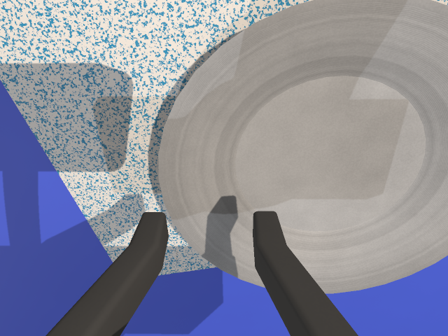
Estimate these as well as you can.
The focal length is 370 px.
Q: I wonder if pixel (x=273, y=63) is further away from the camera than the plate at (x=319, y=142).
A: No.
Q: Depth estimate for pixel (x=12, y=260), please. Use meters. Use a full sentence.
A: From the viewpoint of this photo, pixel (x=12, y=260) is 0.240 meters away.
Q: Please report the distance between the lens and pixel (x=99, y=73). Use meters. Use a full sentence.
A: From where the picture was taken, pixel (x=99, y=73) is about 0.164 meters away.
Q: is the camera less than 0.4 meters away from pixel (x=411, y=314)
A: Yes.
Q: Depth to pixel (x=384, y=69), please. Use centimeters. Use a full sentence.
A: Looking through the camera, pixel (x=384, y=69) is about 15.2 centimeters away.
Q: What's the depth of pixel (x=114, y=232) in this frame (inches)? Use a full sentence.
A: The estimated depth of pixel (x=114, y=232) from the camera is 8.7 inches.
